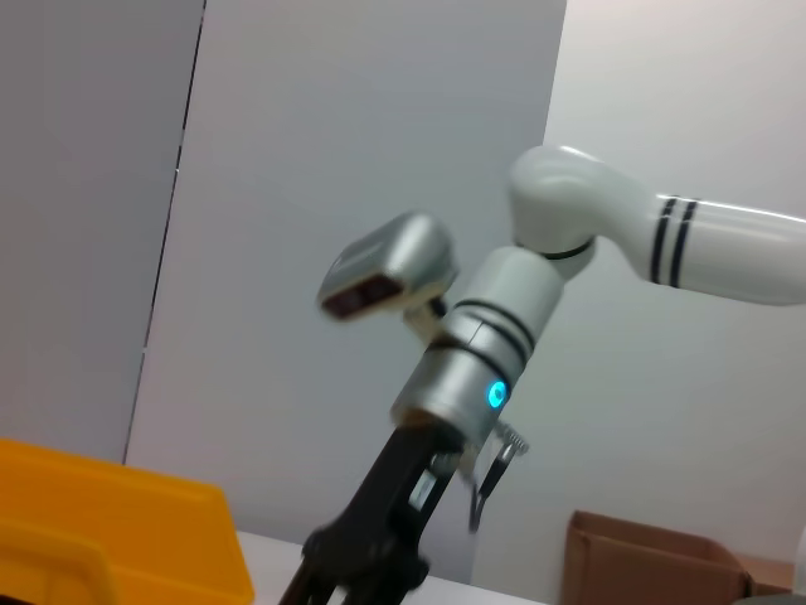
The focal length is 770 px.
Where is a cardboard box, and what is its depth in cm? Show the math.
Position in the image: (656, 560)
Edges: (564, 558), (736, 558)
Apparent span = 736 - 564 = 172 px
Actual span ~ 53.1 cm
Depth = focal length * actual span / apparent span = 770 * 53.1 / 172 = 237.7 cm
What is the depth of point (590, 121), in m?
2.169
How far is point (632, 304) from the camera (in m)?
2.390
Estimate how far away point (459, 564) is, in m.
0.854
